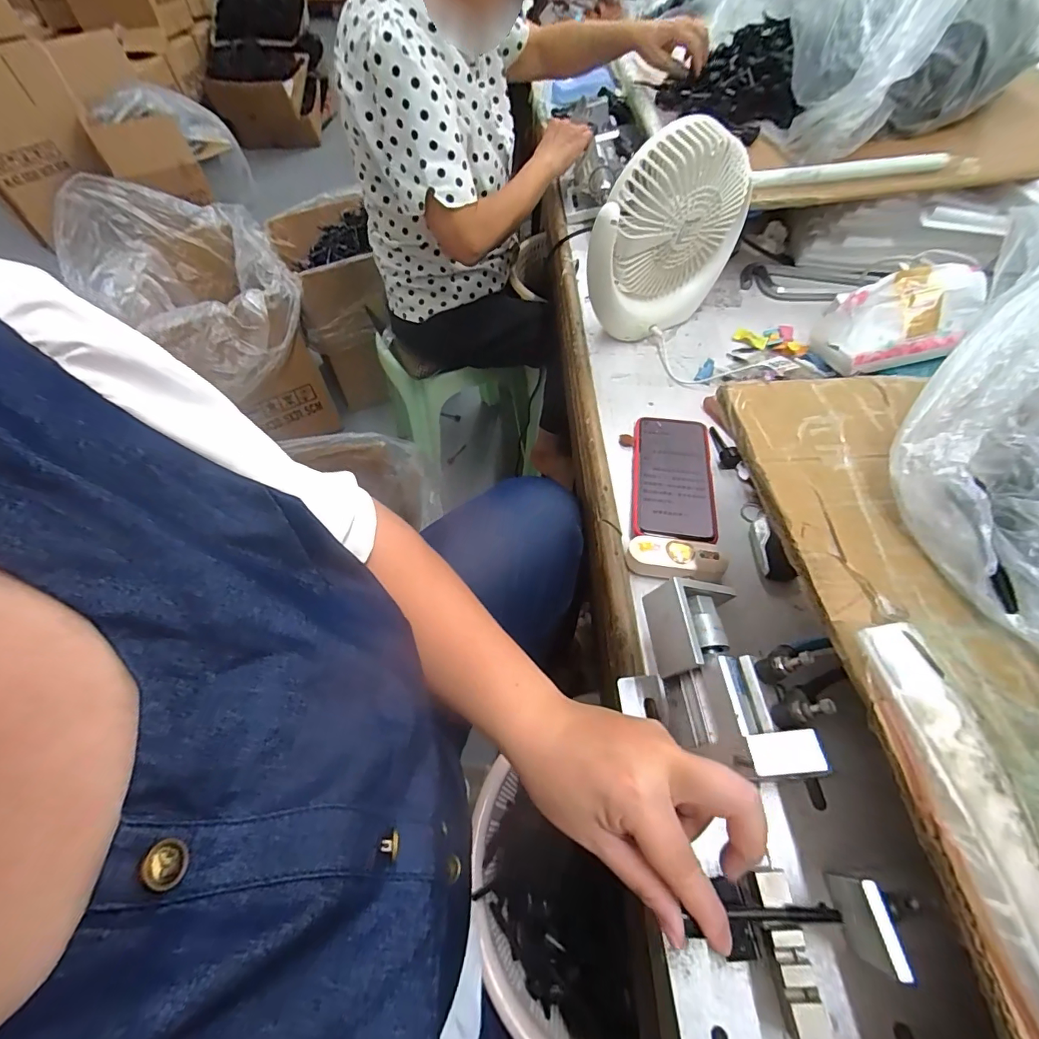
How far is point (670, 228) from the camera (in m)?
0.501
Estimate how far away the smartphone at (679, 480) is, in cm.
48.1
